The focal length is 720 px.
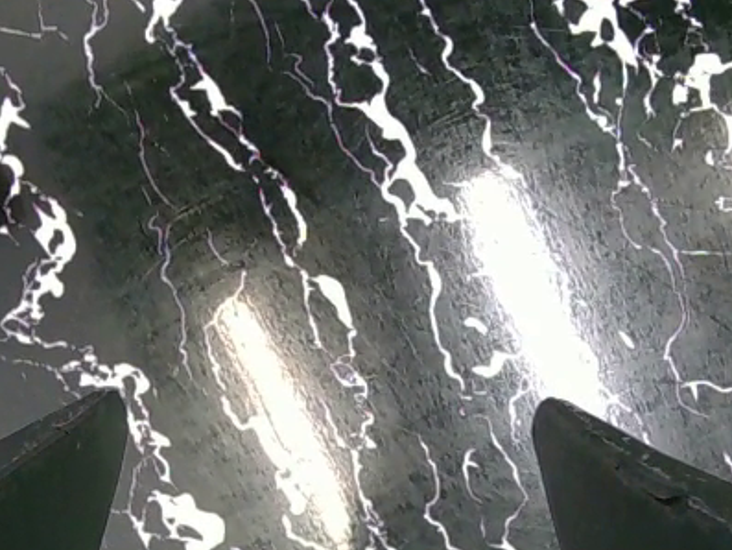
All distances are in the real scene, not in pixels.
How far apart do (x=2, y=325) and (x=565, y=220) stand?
25.4 centimetres

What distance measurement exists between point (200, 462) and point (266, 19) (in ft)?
0.65

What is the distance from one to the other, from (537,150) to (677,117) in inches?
2.40

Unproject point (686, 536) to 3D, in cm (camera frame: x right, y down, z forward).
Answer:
(3.9, 3.2, 8.6)

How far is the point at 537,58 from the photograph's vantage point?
0.31 m

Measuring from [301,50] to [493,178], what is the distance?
0.10 meters

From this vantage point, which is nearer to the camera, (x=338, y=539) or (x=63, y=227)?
(x=63, y=227)

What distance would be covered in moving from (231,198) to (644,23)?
18.7 centimetres

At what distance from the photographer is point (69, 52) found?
29.8 cm

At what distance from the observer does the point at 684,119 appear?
314 millimetres

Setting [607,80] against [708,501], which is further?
[607,80]

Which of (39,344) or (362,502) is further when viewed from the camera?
(362,502)

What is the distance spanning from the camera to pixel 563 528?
0.13 meters

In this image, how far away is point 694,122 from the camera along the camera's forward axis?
0.32 meters

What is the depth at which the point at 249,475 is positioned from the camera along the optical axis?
33.2 cm

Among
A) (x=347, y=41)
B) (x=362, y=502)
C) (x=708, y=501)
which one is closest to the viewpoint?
(x=708, y=501)

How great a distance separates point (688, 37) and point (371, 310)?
0.17 m

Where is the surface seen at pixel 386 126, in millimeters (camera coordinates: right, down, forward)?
(8, -62, 309)

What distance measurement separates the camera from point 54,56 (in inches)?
11.72

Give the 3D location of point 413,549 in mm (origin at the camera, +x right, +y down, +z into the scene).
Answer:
(23, 133, 342)

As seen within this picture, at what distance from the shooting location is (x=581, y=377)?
0.33 meters

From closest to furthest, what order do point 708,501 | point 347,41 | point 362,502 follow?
point 708,501 < point 347,41 < point 362,502

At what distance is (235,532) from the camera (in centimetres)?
33.7
